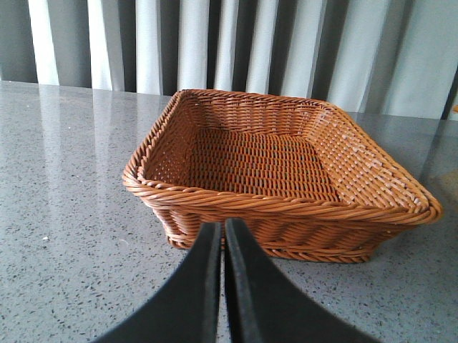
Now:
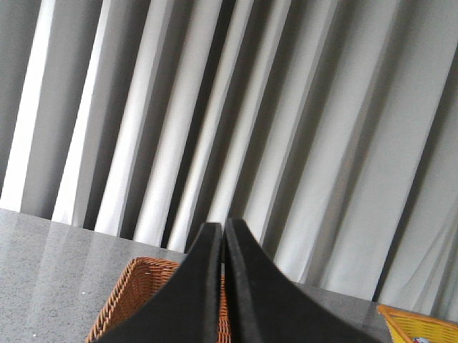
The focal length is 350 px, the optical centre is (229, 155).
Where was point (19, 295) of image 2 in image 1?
[76, 136]
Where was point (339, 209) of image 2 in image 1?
[400, 22]
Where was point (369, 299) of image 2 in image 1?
[438, 117]
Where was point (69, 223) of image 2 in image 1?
[110, 88]
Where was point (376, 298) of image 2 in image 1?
[445, 114]
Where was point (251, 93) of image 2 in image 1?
out of view
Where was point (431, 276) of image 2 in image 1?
out of view
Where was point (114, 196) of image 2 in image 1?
[147, 53]
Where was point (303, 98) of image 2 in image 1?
out of view
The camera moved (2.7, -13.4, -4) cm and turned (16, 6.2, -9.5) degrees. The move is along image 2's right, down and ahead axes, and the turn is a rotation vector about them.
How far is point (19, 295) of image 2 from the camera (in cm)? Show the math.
In image 1: (76, 136)
Lens distortion: small
Without the rotation = (76, 136) rotated by (-16, -6.2, 9.5) degrees = (23, 206)
Parallax in y = 206 - 295 = -89 px
Pixels from centre = 206 - 155 = 51 px
Depth = (focal length * move down - pixels from centre * move ahead) / parallax = (350 * (-13.4) - 51 * (-4)) / (-89) = (-4690 - (-204)) / (-89) = -4486 / (-89) = 50.4 cm
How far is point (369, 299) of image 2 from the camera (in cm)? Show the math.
In image 1: (438, 117)
Lens distortion: small
Without the rotation = (438, 117) rotated by (-16, -6.2, 9.5) degrees = (389, 246)
Parallax in y = 246 - 299 = -53 px
Pixels from centre = 246 - 155 = 91 px
Depth = (focal length * move down - pixels from centre * move ahead) / parallax = (350 * (-13.4) - 91 * (-4)) / (-53) = (-4690 - (-364)) / (-53) = -4326 / (-53) = 81.6 cm
